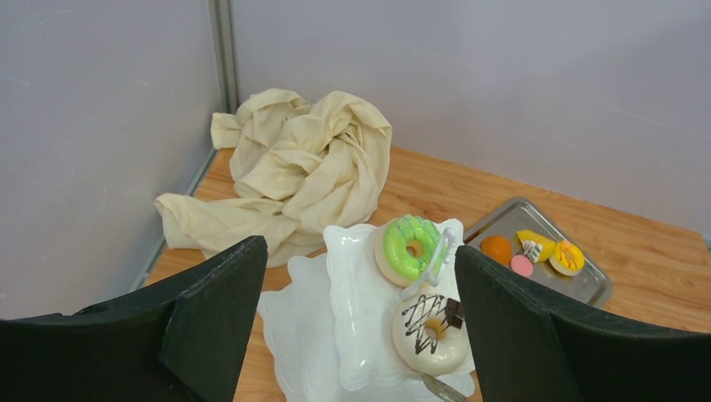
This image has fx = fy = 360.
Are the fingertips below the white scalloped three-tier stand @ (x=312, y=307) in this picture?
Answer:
no
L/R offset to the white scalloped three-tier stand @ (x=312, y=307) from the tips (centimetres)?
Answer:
5.9 cm left
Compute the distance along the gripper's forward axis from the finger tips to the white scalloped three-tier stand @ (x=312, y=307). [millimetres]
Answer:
around 96 mm
